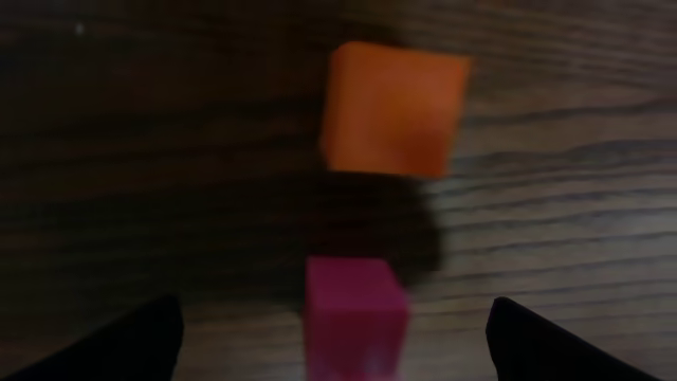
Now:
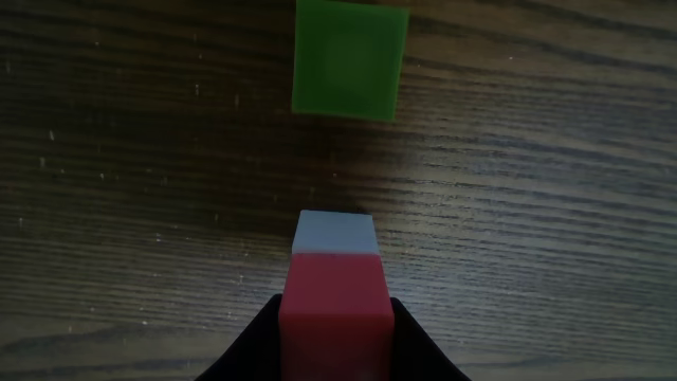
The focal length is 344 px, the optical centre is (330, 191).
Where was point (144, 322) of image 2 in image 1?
[78, 26]
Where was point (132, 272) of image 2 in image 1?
out of view
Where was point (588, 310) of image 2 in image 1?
out of view
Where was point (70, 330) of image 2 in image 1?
out of view
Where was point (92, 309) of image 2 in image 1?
out of view
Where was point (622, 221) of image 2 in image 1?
out of view
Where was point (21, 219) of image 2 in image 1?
out of view
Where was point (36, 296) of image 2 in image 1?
out of view
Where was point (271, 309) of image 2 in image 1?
on the gripper
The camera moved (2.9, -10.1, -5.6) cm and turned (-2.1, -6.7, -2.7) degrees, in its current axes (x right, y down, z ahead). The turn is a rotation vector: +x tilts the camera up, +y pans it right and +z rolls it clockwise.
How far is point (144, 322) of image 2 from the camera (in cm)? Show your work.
In image 1: (78, 26)
Lens distortion: small
With the camera's turn undone = (78, 26) rotated by (2.1, 6.7, 2.7) degrees = (139, 13)
Shift in y = 13 - 322 = -309 px
Pixels from centre = 13 - 191 = -178 px
Depth = (focal length × move down - pixels from centre × move ahead) / shift = (344 × (-10.1) - (-178) × (-5.6)) / (-309) = (-3474.4 - 996.8) / (-309) = -4471.2 / (-309) = 14.5 cm
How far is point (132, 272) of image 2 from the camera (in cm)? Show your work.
In image 1: out of view, so can't triangulate
Depth by eye ≈ 13.5 cm
